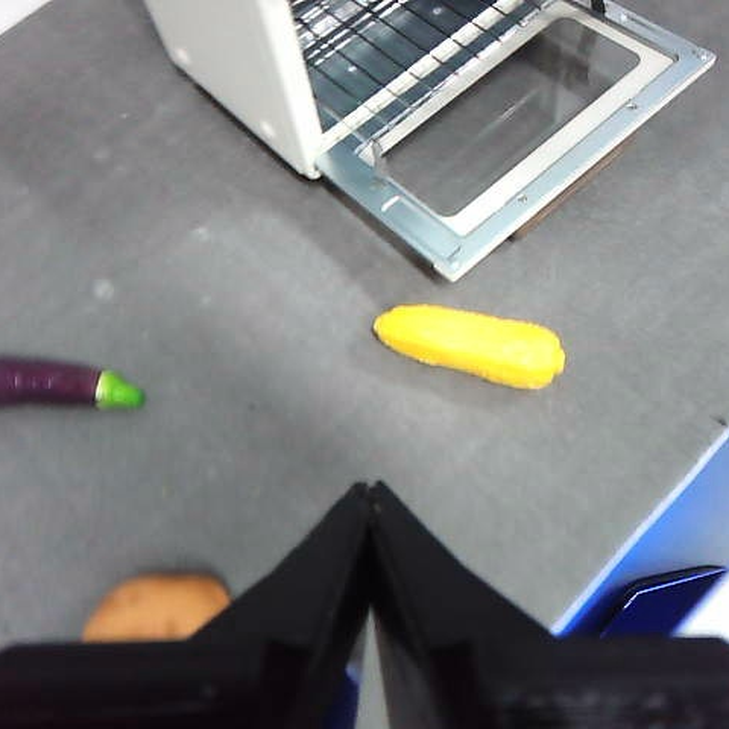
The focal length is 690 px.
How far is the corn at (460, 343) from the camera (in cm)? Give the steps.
Actual size ≈ 13.5 cm
Endpoints: (373, 327), (564, 362)
Size in pixels = √((564 − 373)² + (362 − 327)²) = 194 px
Distance = focal length × actual size / size in pixels = 690 × 13.5 / 194 = 48.0 cm
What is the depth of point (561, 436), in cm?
47.4
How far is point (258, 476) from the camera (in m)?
0.489
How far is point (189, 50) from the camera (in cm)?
57.7
